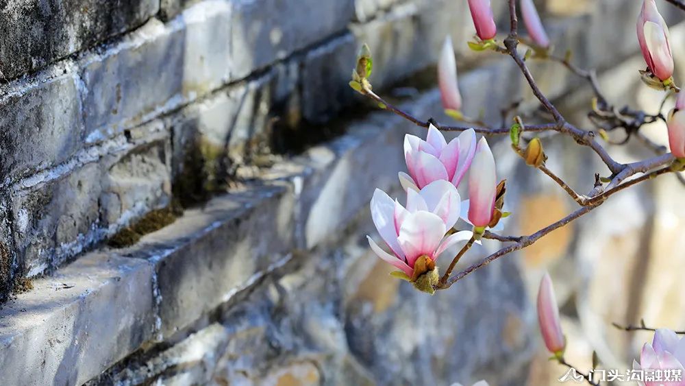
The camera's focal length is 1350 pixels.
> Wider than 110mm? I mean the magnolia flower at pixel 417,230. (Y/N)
N
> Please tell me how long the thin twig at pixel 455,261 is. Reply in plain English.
It comes to about 46mm.
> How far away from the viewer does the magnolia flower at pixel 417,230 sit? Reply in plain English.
I'd estimate 981mm.
